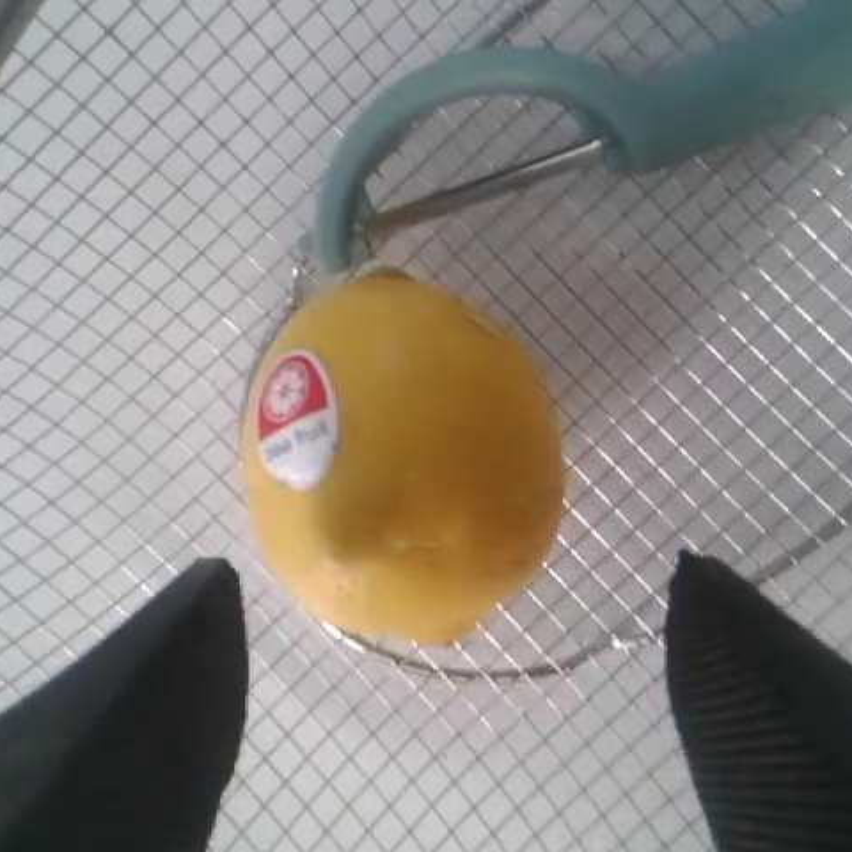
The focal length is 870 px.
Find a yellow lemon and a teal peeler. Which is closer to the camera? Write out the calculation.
Yellow lemon: at (403, 457), depth ~ 13.2 cm
Teal peeler: at (714, 89), depth ~ 16.8 cm
Compare the depths: 13.2 < 16.8
Closer: yellow lemon
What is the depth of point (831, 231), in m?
0.19
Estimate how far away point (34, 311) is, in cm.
19.5
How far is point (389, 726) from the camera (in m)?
0.20
